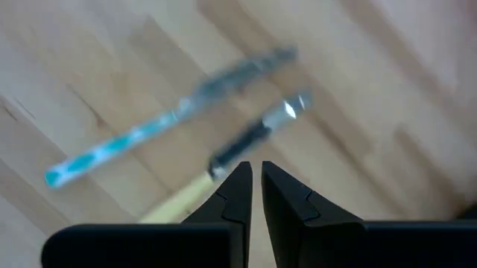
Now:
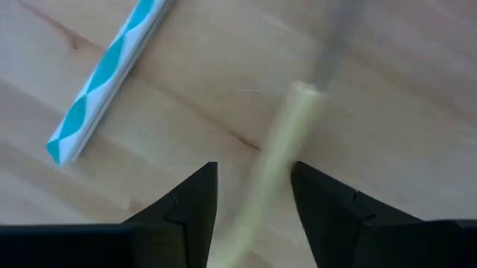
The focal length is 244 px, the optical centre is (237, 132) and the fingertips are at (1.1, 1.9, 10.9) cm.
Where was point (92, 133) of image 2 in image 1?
[85, 175]
